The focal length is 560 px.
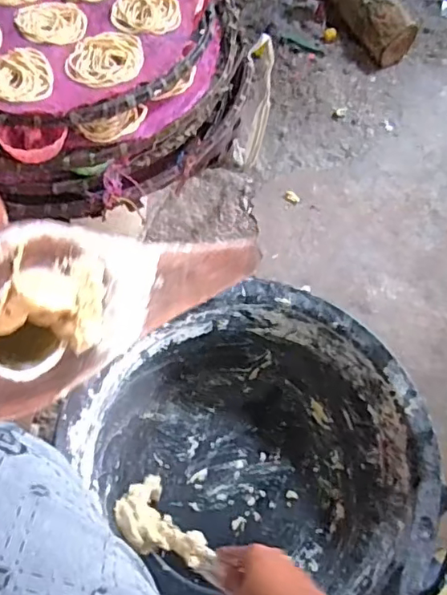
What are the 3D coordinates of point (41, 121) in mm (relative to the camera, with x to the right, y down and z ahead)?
(-167, -162, 502)

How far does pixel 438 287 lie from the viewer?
938 mm

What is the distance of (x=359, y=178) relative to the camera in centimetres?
103.7

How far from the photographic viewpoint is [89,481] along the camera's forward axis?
0.64m

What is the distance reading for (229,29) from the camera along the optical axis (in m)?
0.63

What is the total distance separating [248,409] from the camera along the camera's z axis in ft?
2.68

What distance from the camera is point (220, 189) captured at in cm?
100.2

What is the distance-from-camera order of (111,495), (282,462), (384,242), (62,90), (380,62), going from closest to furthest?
(62,90), (111,495), (282,462), (384,242), (380,62)

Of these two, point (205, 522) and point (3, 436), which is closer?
point (3, 436)

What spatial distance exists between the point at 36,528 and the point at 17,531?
0.01 meters

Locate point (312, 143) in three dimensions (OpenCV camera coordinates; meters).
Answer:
(0.172, -0.297, 1.075)

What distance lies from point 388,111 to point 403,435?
71.9 centimetres

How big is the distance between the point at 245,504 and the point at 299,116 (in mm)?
739

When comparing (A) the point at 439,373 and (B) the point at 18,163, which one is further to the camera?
(A) the point at 439,373

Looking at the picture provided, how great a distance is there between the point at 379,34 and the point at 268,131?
1.017 feet

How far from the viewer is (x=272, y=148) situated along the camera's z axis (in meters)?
1.06

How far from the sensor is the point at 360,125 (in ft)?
3.62

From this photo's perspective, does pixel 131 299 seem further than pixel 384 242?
No

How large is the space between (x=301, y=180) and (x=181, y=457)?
543mm

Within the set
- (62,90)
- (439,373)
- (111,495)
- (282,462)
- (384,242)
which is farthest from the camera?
(384,242)

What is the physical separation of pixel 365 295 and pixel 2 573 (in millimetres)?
668

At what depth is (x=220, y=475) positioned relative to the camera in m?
0.77

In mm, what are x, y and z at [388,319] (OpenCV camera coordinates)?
(263, 35, 894)
